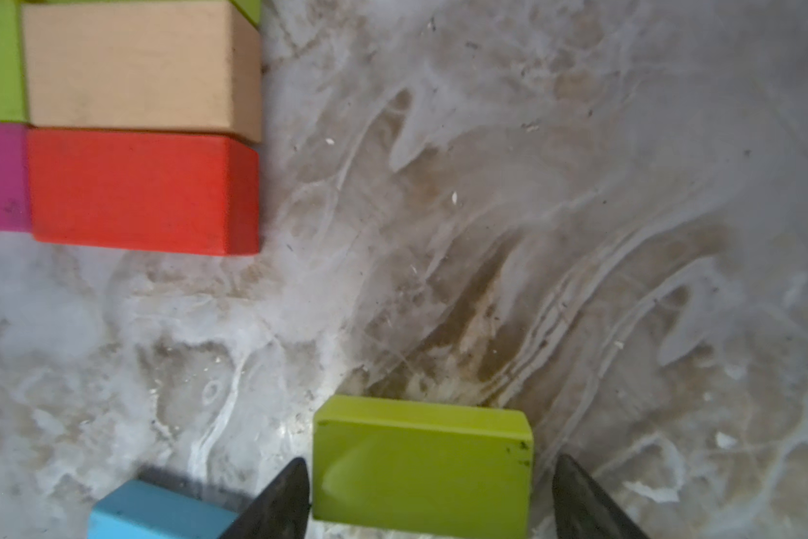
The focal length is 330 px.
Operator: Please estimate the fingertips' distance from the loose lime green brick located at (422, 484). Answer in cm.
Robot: 0.8 centimeters
